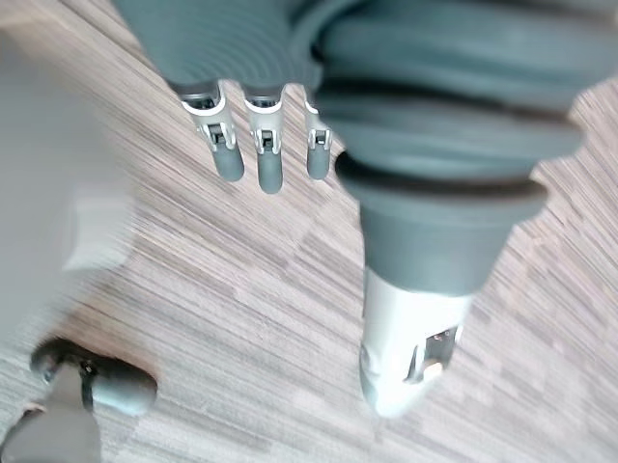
Operator: Work out which of the spot at pixel (309, 348) and the spot at pixel (449, 258) is closer to the camera.
Robot: The spot at pixel (449, 258)
Operator: Which sits in front relative to the camera, the spot at pixel (307, 329) or the spot at pixel (154, 123)?
Robot: The spot at pixel (154, 123)
Operator: Can you tell how far the spot at pixel (313, 348) is from the camera? No need to be exact. Write numbers in words.
Robot: Sixty-three centimetres
Operator: Please compute the straight-line distance between the spot at pixel (449, 258) and the spot at pixel (313, 348). No need to be exact. Write numbers in words.
Robot: Sixty-one centimetres
Operator: Which is the more distant of the spot at pixel (270, 47) and the spot at pixel (539, 295)?
Robot: The spot at pixel (539, 295)
